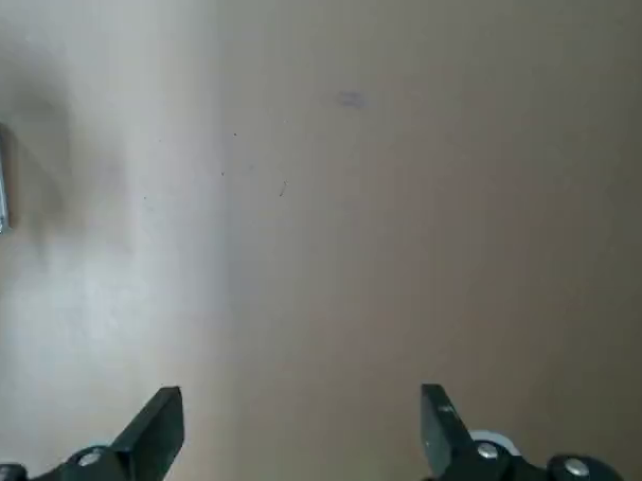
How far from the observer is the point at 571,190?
552mm

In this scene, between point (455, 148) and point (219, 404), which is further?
point (219, 404)

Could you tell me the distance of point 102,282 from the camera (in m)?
0.602

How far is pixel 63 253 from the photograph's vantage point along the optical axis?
0.597 m

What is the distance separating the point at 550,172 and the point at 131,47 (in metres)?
0.586

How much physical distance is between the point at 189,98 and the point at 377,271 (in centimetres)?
35.1

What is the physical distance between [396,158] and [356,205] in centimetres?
8.3

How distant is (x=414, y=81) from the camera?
53.8 centimetres

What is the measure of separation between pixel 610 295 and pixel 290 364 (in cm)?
47.3

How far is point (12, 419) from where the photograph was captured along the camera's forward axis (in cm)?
64.7

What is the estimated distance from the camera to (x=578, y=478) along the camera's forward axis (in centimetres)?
8.5

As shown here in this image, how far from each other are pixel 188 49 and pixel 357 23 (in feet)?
0.738

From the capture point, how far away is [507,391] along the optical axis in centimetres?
60.3

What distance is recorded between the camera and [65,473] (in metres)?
0.092

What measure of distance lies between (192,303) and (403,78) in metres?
0.430

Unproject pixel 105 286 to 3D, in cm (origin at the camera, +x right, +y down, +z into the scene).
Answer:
(-31.6, 6.8, 60.3)

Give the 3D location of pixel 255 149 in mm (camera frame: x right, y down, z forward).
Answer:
(-88, -123, 561)

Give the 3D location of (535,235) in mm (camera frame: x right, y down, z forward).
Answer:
(299, -7, 564)

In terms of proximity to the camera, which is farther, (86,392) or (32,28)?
(86,392)

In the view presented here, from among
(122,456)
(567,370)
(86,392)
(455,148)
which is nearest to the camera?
(122,456)

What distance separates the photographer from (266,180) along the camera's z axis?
56.7 cm

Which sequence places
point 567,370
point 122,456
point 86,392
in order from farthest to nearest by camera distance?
point 86,392 > point 567,370 > point 122,456

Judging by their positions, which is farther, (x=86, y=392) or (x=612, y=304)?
(x=86, y=392)
